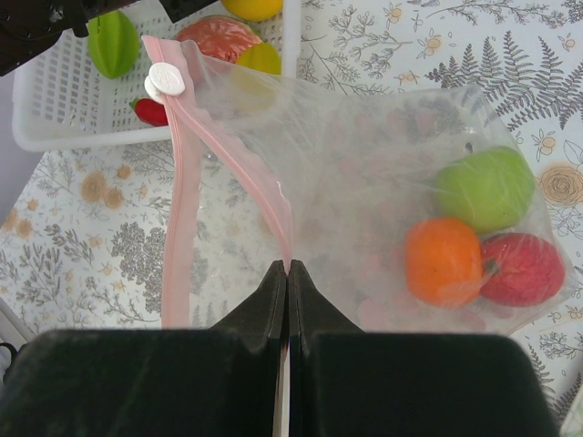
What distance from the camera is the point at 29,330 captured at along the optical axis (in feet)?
1.688

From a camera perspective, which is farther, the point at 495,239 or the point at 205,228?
the point at 205,228

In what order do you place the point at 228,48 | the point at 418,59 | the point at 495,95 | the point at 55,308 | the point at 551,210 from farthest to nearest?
the point at 55,308, the point at 228,48, the point at 418,59, the point at 495,95, the point at 551,210

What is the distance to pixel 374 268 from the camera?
36.8 centimetres

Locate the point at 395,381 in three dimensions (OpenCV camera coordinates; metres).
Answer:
(0.009, 0.014, 0.031)

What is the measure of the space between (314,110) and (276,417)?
0.356 metres

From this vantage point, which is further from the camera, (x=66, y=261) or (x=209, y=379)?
(x=66, y=261)

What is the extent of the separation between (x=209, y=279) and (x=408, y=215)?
24.0cm

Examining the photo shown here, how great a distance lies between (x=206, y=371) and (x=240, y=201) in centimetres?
40.5

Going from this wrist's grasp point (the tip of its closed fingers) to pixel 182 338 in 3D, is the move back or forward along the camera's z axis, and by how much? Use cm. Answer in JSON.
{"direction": "back", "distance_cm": 11.5}

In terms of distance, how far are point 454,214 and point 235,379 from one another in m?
0.326

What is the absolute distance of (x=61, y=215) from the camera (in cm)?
51.7

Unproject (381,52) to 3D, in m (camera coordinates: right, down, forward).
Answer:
(0.100, -0.191, 0.399)

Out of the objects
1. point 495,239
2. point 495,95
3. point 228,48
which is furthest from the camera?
point 228,48

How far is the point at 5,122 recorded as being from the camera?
512mm

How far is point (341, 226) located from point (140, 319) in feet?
0.933

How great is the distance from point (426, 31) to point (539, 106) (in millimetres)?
141

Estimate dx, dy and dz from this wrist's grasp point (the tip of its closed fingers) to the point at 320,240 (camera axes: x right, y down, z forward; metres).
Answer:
(0.032, 0.000, 0.232)

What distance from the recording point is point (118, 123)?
496 millimetres

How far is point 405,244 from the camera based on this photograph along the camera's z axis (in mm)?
351

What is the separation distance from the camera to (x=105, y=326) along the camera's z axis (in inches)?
18.59

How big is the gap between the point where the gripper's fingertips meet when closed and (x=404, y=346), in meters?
0.117

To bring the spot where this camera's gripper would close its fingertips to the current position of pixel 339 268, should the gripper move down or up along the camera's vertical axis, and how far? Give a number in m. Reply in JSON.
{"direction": "down", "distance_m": 0.029}

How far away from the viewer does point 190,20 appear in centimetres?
47.6

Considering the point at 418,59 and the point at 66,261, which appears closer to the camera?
the point at 418,59

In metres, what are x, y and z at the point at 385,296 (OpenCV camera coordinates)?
(0.095, 0.075, 0.361)

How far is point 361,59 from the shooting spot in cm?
40.5
